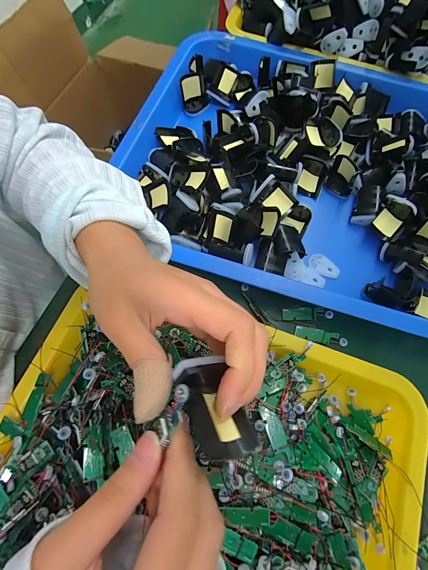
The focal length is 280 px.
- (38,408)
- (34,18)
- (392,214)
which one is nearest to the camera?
(38,408)

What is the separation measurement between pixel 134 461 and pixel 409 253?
0.292 meters

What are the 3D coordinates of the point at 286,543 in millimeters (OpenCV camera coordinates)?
(54, 181, 197)

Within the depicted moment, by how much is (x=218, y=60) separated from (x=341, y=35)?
6.57 inches

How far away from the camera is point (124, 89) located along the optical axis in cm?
99.4

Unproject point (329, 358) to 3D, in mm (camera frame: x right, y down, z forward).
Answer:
(107, 65, 242)

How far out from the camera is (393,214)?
0.285m

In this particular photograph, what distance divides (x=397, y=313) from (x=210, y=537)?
224 mm

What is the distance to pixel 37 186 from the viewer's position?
0.238 meters

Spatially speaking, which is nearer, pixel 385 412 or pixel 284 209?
pixel 385 412

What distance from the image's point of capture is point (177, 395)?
0.129 metres

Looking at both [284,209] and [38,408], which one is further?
[284,209]

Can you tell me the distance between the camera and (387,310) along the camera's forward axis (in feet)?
0.789

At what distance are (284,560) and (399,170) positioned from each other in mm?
372

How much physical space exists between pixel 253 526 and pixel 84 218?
239mm

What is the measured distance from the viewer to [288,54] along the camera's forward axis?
14.05 inches

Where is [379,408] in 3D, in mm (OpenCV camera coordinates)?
(157, 114, 247)

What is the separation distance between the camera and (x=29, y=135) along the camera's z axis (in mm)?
254

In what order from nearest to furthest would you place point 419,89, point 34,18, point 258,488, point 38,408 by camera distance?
point 258,488 → point 38,408 → point 419,89 → point 34,18

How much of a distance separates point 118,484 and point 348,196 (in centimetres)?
34.0

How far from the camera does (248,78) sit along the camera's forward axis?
0.378 meters

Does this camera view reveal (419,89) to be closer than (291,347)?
No

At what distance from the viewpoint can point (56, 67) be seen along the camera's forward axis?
758mm
